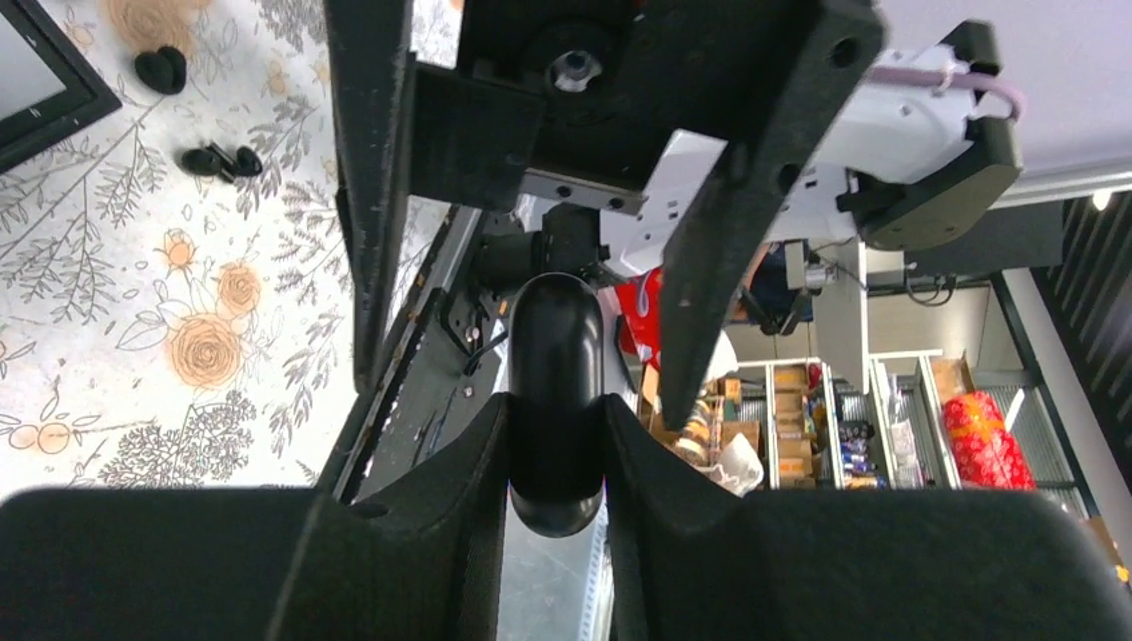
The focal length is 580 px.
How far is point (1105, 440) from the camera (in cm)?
363.8
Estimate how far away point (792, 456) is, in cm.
392.4
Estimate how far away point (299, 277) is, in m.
0.370
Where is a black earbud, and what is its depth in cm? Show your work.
Location: (159, 66)
Endpoints: (160, 48), (160, 92)
Size in the image = 92 - 48 = 44 px
Actual size ~ 2.1 cm
Distance = focal length * actual size / size in the image = 580 * 2.1 / 44 = 27.7 cm
